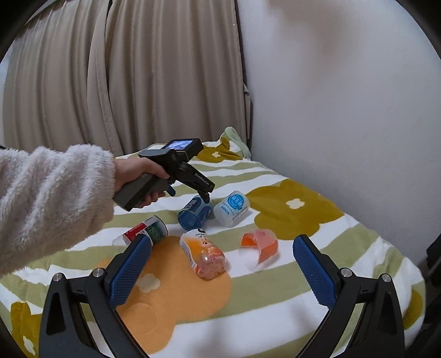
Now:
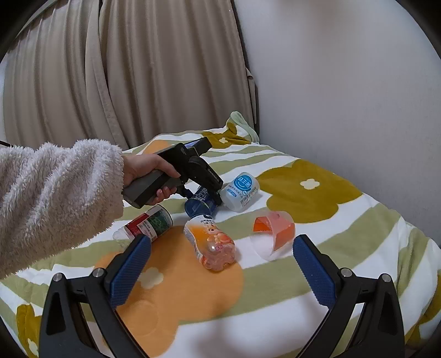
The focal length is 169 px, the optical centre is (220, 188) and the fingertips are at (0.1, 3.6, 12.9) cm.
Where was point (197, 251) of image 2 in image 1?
[192, 261]
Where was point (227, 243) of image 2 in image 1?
[219, 255]
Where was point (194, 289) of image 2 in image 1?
[188, 294]
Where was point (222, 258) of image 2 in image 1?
[214, 268]
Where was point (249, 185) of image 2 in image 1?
[241, 204]
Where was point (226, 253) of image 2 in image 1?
[218, 264]
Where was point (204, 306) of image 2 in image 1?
[198, 308]
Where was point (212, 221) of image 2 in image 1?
[205, 234]
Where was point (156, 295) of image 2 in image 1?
[154, 299]
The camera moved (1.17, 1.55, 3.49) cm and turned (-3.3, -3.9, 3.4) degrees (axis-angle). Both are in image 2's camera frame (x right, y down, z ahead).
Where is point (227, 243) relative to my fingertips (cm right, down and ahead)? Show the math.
Match in image 1: (219, 255)
Lens distortion: small
With the camera's turn undone = (219, 255) rotated by (3.3, 3.9, -3.4) degrees = (234, 244)
Disparity in x = 234 - 227 = 7 px, too small to triangulate
Estimated depth: about 23.4 cm
Right of the camera: about 0.9 cm
Down from the camera: about 7.9 cm
From the fingertips = (right, down, depth) - fingertips = (0.9, 7.9, 23.4) - (0.1, 3.6, 12.9) = (0.8, 4.3, 10.5) cm
Between the fingers? no
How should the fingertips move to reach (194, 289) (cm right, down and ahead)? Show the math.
Match in image 1: (188, 294)
Lens distortion: noticeable, but triangulation still works here
With the camera's turn undone = (188, 294) rotated by (3.3, 3.9, -3.4) degrees = (206, 281)
Disparity in x = 206 - 194 = 12 px
Pixels from centre = 206 - 220 = -14 px
Depth = (focal length * move right - pixels from centre * move ahead) / disparity = (169 * 1.17 - (-14) * 3.49) / 12 = (197.73 - (-48.86)) / 12 = 246.59 / 12 = 20.5 cm
Right of the camera: about -3.8 cm
Down from the camera: about 14.3 cm
From the fingertips = (right, down, depth) - fingertips = (-3.8, 14.3, 20.5) - (0.1, 3.6, 12.9) = (-3.9, 10.7, 7.6) cm
Between the fingers? no
